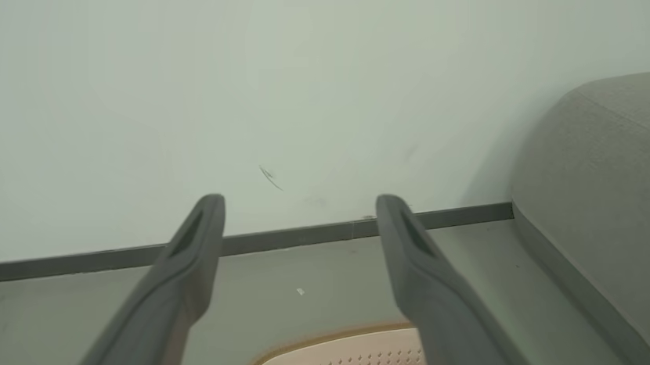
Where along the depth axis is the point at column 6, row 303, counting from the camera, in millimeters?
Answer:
625 millimeters.
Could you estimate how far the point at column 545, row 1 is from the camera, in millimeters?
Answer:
569 millimeters.
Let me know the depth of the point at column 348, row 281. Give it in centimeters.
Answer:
70.3 centimeters.
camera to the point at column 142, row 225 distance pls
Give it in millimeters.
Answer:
695 millimeters.
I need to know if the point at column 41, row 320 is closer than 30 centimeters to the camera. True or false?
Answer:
False.
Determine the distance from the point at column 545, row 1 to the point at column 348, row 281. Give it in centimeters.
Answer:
56.0 centimeters.
